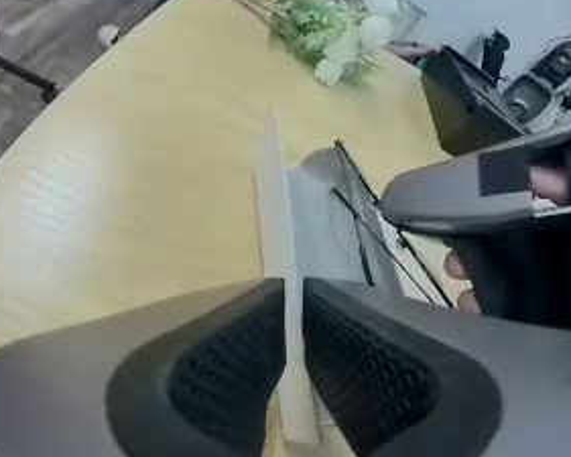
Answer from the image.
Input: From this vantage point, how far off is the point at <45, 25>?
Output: 108.4 centimeters
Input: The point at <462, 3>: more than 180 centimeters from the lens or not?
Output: yes
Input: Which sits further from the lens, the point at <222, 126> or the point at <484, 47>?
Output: the point at <484, 47>
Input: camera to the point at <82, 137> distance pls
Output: 17.1 centimeters
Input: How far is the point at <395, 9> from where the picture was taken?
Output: 26.4 centimeters
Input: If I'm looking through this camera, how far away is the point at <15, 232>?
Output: 13.2 centimeters
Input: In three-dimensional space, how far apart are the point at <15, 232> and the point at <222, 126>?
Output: 15.6 centimeters
